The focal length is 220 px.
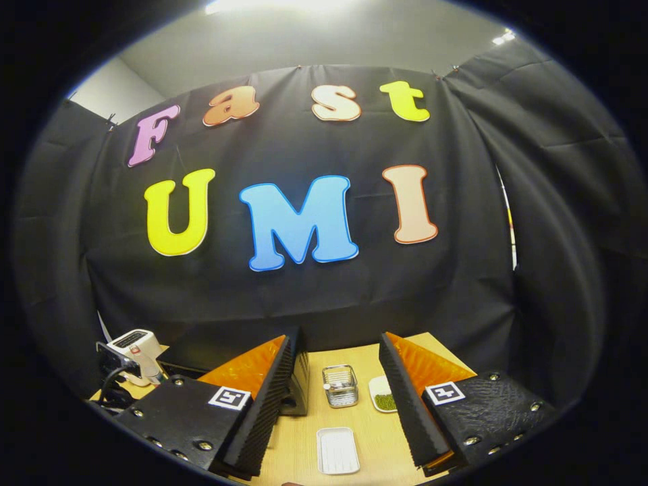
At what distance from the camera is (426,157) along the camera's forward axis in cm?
69.3

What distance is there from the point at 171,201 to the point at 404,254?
839 millimetres

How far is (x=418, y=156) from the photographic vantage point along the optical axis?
2.270ft

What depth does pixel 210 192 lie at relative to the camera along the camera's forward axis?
2.088ft

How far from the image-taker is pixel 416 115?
2.286 feet

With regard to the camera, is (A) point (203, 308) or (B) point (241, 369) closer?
(B) point (241, 369)

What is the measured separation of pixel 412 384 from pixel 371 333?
2.194 ft

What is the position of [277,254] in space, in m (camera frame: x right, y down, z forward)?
(-0.143, 0.041, 0.660)

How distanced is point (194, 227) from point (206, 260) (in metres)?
0.131

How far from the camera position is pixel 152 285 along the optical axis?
24.21 inches

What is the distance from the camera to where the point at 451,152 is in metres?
0.688

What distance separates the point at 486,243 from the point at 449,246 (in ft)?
0.560

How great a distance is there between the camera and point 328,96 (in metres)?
0.680

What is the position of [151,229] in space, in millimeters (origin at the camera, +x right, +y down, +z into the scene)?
(-634, -60, 609)

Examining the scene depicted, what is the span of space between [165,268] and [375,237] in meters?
0.746

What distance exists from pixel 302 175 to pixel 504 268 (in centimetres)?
86.7

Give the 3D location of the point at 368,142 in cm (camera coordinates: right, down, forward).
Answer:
(15.7, -40.9, 68.5)

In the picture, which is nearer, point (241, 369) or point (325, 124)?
point (241, 369)

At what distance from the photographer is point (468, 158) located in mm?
666

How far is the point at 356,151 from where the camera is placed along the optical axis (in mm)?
682

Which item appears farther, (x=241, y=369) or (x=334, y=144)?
(x=334, y=144)
